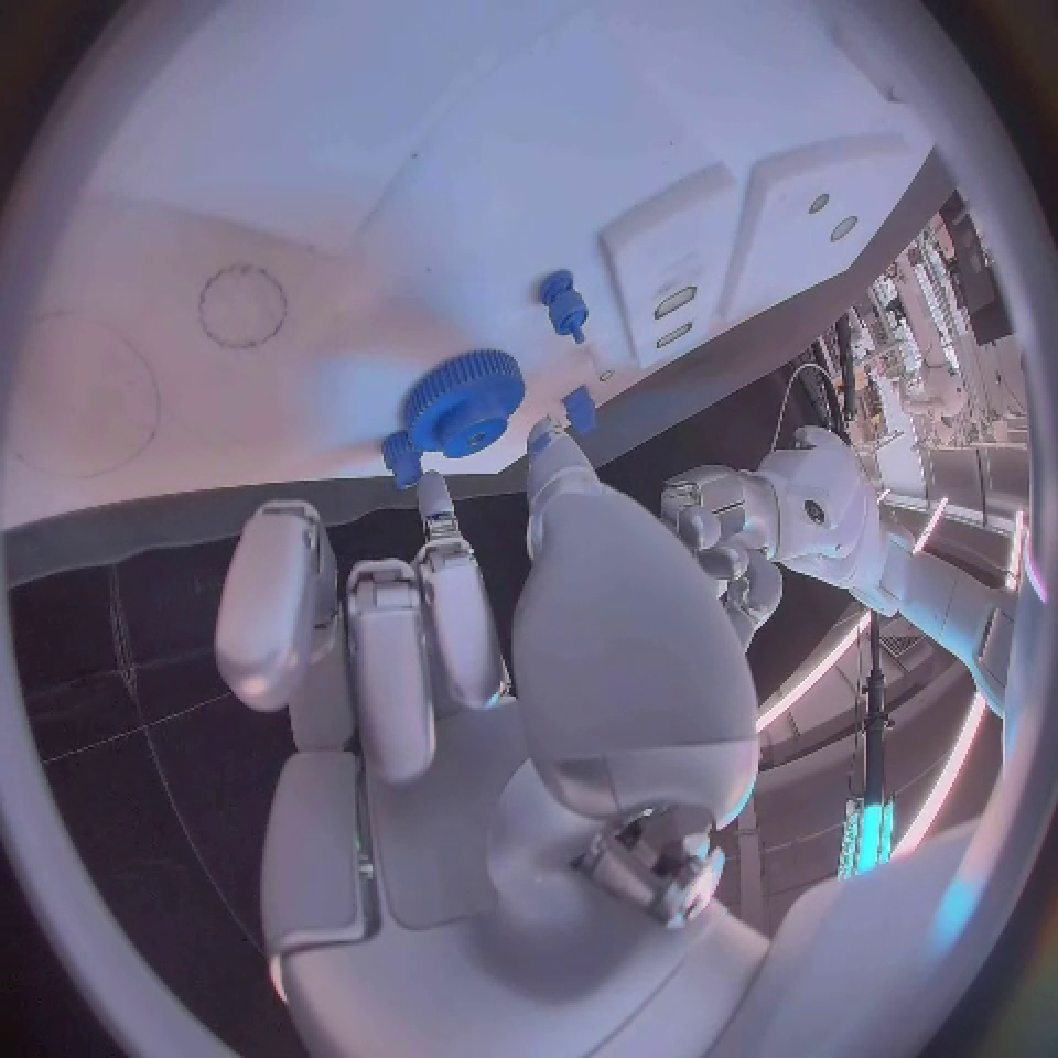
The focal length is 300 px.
how wide would u say the larger blue gear located at [463, 406] is
Round it. 6 centimeters
What's the distance to the larger blue gear located at [463, 406] from the camera position? Round it. 13 centimeters
